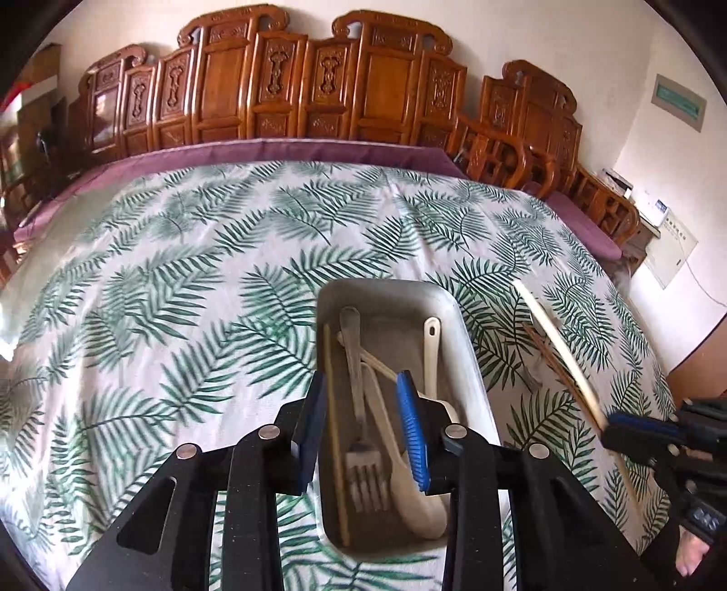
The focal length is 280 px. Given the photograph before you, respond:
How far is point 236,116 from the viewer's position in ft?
2.906

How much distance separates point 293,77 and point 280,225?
971 millimetres

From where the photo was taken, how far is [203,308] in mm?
258

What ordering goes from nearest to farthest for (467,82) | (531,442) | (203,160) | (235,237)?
(531,442) → (235,237) → (203,160) → (467,82)

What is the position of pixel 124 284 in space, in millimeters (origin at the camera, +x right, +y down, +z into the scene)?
(-300, -31, 255)

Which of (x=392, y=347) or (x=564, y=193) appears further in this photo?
(x=564, y=193)

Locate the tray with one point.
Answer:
(460, 328)

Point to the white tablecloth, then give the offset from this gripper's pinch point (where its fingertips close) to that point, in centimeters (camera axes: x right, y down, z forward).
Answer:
(182, 282), offset (-20.8, -6.6, 14.2)

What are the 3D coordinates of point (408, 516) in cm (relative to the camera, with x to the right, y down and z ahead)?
(3.2, 14.6, 15.6)

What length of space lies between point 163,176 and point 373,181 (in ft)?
1.529

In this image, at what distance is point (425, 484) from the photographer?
68mm

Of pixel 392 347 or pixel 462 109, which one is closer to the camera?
pixel 392 347

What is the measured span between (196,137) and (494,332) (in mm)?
1331

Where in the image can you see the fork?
(361,437)

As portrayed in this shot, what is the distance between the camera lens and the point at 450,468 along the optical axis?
69 millimetres

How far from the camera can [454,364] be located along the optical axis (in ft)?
0.759

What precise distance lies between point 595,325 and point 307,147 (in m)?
1.015

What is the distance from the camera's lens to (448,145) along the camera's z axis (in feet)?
3.499

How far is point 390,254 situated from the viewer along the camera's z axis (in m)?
0.355

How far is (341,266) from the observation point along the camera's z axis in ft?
1.074
